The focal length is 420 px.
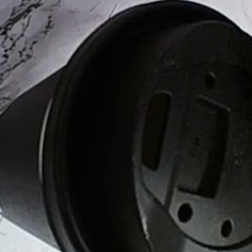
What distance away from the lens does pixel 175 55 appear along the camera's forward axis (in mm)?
98

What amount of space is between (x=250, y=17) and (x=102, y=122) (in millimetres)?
287

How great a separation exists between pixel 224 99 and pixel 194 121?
0.042 feet

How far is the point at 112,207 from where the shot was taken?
0.304 ft

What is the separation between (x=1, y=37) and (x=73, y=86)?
4.80 inches

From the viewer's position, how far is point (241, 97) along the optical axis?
4.48 inches

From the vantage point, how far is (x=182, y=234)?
0.321 ft

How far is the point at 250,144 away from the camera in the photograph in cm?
11.6

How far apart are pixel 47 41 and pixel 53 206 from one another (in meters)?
0.14

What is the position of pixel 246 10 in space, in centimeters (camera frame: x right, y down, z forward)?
(10.6, -9.6, 34.0)

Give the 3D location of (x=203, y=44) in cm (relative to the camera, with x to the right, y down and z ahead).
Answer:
(2.0, -2.0, 10.4)

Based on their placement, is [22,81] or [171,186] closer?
[171,186]

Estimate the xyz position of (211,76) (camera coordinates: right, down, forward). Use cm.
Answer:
(2.3, -1.2, 10.6)

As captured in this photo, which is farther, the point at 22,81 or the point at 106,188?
the point at 22,81

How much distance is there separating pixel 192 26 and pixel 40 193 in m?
0.06

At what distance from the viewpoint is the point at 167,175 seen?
9.6 cm

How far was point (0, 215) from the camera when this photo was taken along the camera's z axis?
0.634 ft

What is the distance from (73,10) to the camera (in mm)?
232

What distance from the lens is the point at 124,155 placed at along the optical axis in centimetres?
9.0
